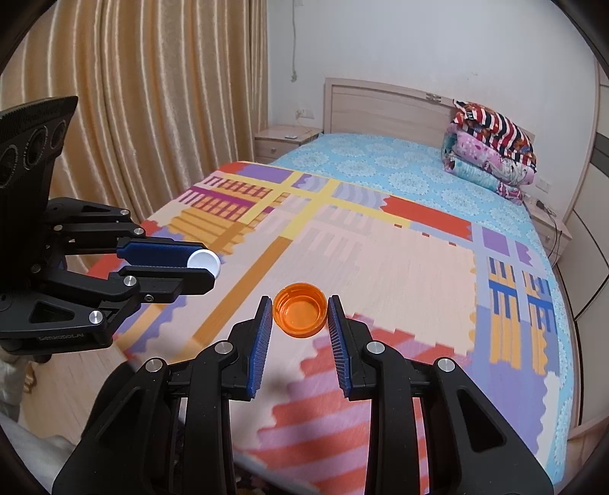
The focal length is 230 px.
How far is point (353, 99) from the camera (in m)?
1.619
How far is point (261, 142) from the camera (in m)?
1.858
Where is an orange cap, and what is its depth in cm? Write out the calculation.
Position in the image: (301, 315)
Edge pixels: (300, 282), (300, 338)
Apparent span = 338 - 282 = 56 px
Real span: about 3.1 cm
Depth = focal length * real span / apparent span = 230 * 3.1 / 56 = 12.7 cm
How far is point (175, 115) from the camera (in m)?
1.176
